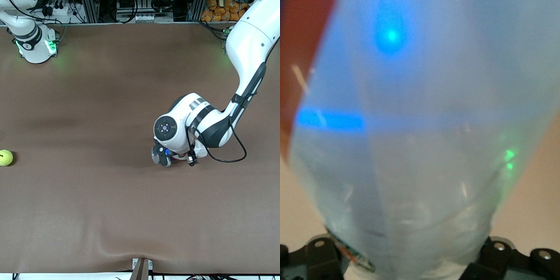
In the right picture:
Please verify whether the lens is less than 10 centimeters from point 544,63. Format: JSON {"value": false}
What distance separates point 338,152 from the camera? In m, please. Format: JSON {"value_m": 0.192}
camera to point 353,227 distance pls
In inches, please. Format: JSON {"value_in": 5.6}
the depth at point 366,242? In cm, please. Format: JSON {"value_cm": 13.9}
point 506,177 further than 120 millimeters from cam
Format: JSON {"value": true}
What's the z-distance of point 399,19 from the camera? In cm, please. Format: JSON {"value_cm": 16.9}
